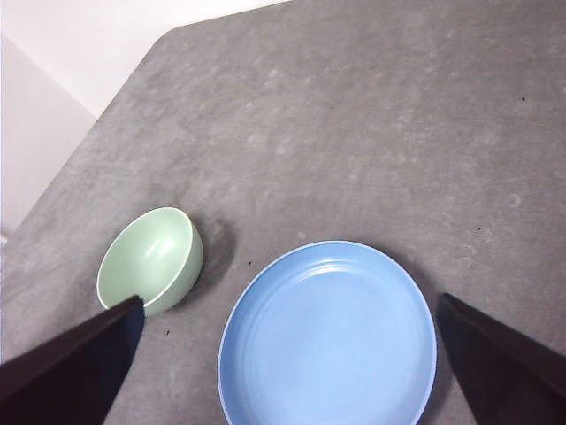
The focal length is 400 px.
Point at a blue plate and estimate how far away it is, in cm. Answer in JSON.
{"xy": [329, 343], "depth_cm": 36.0}
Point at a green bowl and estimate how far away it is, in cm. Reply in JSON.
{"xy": [152, 261], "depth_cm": 52.8}
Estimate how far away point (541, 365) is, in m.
0.080
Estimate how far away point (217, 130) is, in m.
0.629
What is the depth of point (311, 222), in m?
0.447
